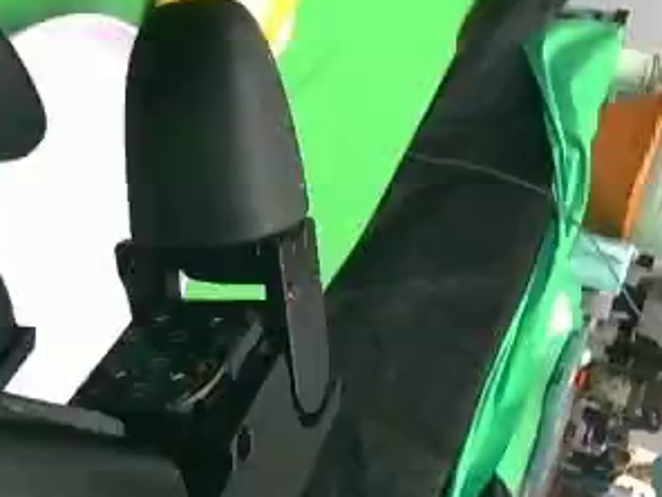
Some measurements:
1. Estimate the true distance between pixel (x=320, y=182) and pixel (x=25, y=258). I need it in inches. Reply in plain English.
A straight line from pixel (x=320, y=182) to pixel (x=25, y=258) would be 9.4 inches long.
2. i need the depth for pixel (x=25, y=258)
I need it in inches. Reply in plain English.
Relative to the camera, pixel (x=25, y=258) sits at a depth of 11.6 inches.
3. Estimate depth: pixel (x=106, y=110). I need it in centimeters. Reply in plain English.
Pixel (x=106, y=110) appears at a camera distance of 32.1 centimeters.
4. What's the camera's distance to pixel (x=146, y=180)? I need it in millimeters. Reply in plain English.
Pixel (x=146, y=180) appears at a camera distance of 118 millimeters.
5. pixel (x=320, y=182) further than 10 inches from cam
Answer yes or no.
yes
